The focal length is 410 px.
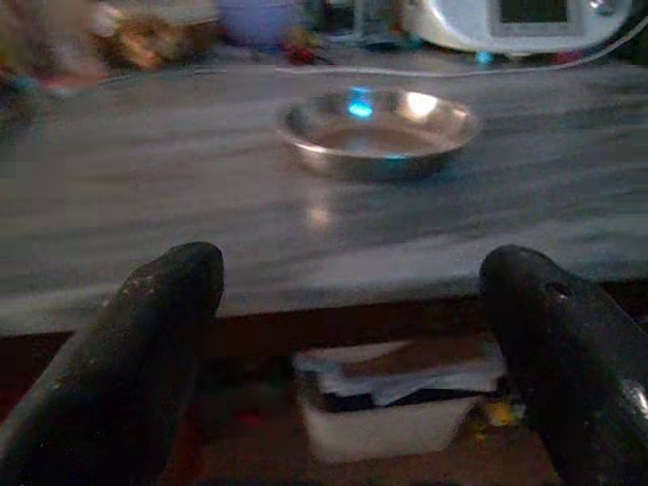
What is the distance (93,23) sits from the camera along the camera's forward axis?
1.553 feet

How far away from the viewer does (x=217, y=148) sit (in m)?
0.30

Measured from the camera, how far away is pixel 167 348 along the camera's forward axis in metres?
0.07

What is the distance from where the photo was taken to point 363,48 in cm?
61.1

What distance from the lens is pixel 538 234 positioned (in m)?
0.22

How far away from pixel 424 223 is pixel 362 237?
3.8 centimetres

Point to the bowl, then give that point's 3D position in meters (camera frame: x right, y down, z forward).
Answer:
[376, 127], at (0.038, -0.090, 0.321)

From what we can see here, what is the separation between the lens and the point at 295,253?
0.662ft

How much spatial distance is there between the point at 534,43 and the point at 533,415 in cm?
60.2

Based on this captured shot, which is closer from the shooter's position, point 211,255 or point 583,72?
point 211,255

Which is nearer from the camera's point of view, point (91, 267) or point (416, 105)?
point (91, 267)

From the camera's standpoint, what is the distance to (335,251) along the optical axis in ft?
0.67

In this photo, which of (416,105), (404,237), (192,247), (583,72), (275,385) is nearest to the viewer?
(192,247)

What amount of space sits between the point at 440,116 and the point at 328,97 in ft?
0.30

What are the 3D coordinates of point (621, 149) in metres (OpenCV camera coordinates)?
(0.235, -0.074, 0.327)

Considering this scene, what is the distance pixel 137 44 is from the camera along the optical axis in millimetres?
501

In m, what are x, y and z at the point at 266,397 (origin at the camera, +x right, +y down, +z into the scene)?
(-0.125, 0.320, 0.847)

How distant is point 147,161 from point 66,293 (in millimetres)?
130
